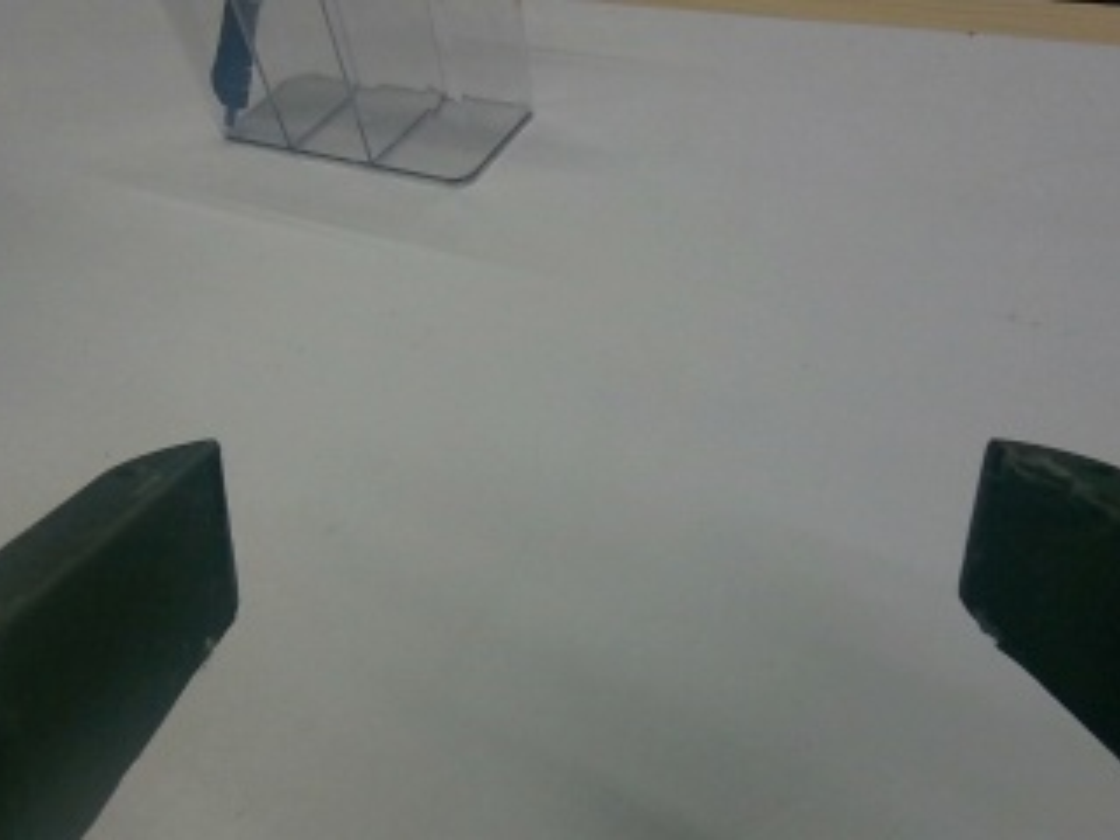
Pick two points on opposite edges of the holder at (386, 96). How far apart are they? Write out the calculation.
Real span: about 12.7 cm
Edges: (215, 91), (530, 91)
Span in pixels = 530 - 215 = 315 px
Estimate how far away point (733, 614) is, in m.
0.16
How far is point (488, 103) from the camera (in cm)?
28.8
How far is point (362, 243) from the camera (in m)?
0.27
